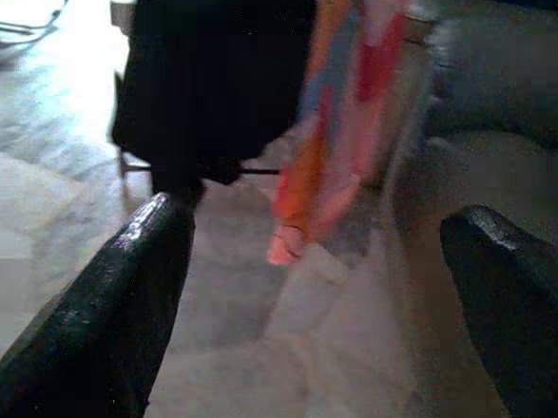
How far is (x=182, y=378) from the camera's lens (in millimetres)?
736

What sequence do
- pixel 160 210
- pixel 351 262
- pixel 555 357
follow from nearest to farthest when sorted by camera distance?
pixel 555 357
pixel 160 210
pixel 351 262

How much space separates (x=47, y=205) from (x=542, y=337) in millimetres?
1100

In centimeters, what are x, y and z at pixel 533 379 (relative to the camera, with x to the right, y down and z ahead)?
(4.5, 3.0, 6.8)

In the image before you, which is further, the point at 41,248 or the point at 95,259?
the point at 41,248

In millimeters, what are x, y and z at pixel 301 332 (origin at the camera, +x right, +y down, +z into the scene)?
(48, 260, 822)

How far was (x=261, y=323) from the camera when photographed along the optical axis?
826 millimetres

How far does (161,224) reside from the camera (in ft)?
0.265

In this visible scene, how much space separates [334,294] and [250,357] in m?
0.233

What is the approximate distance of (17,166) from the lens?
1.058m

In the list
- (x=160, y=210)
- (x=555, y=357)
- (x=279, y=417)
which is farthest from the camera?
(x=279, y=417)

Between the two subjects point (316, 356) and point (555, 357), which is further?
point (316, 356)

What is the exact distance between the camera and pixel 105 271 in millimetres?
66

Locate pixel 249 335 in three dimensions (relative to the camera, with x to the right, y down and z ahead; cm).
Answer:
(-6.1, 26.2, 80.7)

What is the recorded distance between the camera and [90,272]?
0.067 m

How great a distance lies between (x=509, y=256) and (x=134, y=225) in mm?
75

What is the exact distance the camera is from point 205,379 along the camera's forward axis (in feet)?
2.427

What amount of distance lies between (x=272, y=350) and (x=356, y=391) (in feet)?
0.603

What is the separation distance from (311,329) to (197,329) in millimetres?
238

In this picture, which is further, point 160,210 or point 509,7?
point 509,7

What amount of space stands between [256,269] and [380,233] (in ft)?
1.161

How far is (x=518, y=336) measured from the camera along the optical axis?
2.79 inches

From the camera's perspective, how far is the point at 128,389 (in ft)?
0.219
